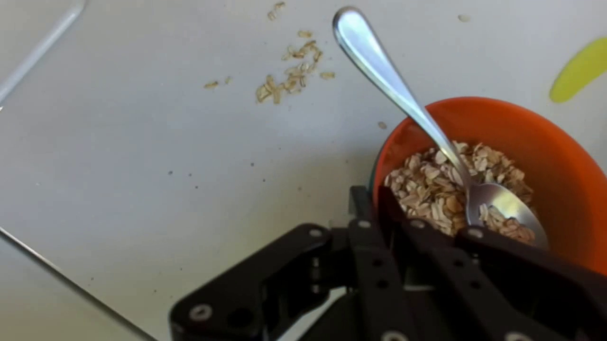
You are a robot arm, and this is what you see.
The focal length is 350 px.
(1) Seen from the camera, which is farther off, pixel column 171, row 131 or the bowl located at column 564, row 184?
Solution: Between pixel column 171, row 131 and the bowl located at column 564, row 184, the one lying at greater depth is pixel column 171, row 131.
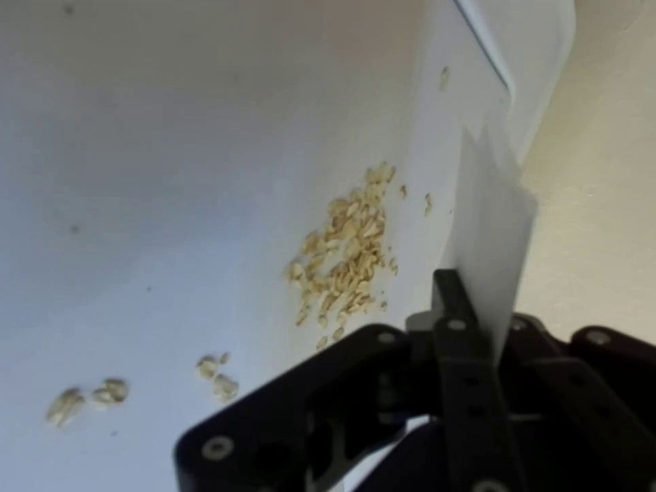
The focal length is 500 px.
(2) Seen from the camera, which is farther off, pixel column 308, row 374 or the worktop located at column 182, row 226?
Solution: Between pixel column 308, row 374 and the worktop located at column 182, row 226, the one lying at greater depth is the worktop located at column 182, row 226.
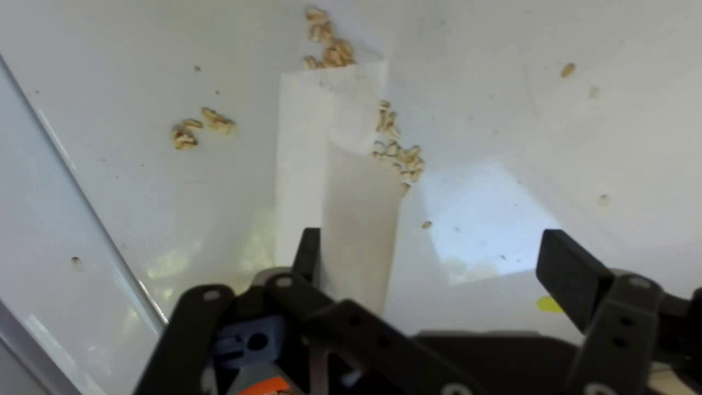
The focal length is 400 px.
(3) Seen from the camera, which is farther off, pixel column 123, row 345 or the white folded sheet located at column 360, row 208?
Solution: Between pixel column 123, row 345 and the white folded sheet located at column 360, row 208, the one lying at greater depth is pixel column 123, row 345.
